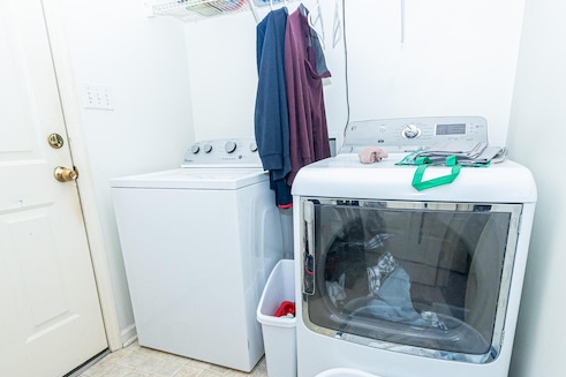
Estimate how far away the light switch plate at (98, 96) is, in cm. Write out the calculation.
Edge pixels: (82, 97), (112, 97)
True size: about 13.7 cm
Size in the image = 112 - 82 = 30 px
Focal length: about 330 px
Distance = focal length * true size / size in the image = 330 * 13.7 / 30 = 150.7 cm
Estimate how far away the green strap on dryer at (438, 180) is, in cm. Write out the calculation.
Edge pixels: (413, 175), (460, 171)
True size: about 12.8 cm
Size in the image = sqrt((460 - 413)^2 + (175 - 171)^2) = 47 px
Distance = focal length * true size / size in the image = 330 * 12.8 / 47 = 89.9 cm
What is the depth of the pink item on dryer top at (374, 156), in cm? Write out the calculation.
Edge pixels: (358, 158), (386, 152)
True size: about 10.2 cm
Size in the image = sqrt((386 - 358)^2 + (158 - 152)^2) = 29 px
Distance = focal length * true size / size in the image = 330 * 10.2 / 29 = 116.1 cm
